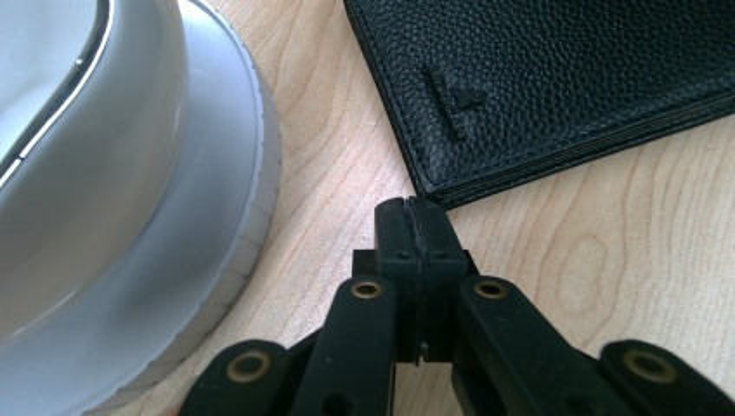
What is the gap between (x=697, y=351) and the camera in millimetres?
102

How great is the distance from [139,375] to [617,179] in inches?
6.02

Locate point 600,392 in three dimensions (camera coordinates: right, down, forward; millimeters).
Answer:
(30, 24, 48)

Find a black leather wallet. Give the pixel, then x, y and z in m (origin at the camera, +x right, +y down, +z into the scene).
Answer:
(555, 78), at (0.056, -0.039, 0.113)

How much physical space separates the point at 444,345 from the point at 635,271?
0.229 ft

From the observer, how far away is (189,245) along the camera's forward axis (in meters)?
0.111

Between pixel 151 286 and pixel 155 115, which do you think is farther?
pixel 151 286

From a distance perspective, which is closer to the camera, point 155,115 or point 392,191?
point 155,115

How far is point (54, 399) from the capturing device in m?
0.102

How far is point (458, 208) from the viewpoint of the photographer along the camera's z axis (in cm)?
12.0

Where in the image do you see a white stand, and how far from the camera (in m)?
(130,215), 0.076 m

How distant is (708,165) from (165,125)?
0.153 m

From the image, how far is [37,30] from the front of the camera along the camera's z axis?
0.122m

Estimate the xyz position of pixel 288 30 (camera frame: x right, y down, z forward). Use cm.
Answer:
(-3.1, -7.0, 14.8)

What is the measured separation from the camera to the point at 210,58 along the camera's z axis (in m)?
0.130

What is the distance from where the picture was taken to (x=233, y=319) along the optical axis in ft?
0.381

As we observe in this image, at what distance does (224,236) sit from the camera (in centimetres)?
11.1

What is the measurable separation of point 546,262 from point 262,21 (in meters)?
0.138
